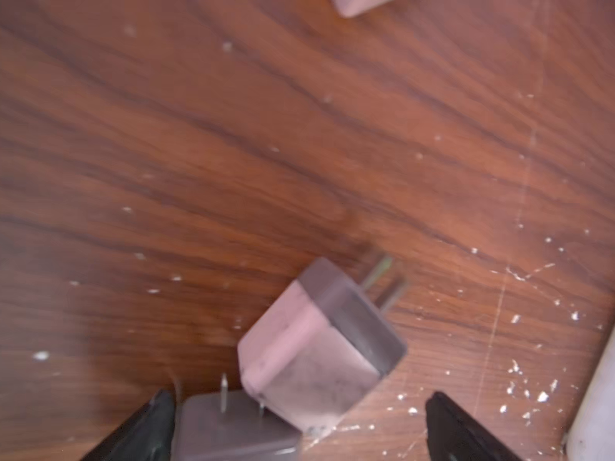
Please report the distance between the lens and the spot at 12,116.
The z-distance from the camera to the spot at 12,116 is 6.2 cm.
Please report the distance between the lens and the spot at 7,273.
The z-distance from the camera to the spot at 7,273 is 6.6 cm.
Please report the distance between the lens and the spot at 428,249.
The z-distance from the camera to the spot at 428,249 is 11.8 cm.
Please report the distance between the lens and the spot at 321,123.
The z-distance from the camera to the spot at 321,123 is 9.0 cm.
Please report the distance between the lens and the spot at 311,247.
The z-distance from the camera to the spot at 311,247 is 9.8 cm.
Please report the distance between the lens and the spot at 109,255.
The z-distance from the camera to the spot at 109,255 is 7.4 cm.
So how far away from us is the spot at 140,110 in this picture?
From the viewpoint of this photo, the spot at 140,110 is 7.1 cm away.
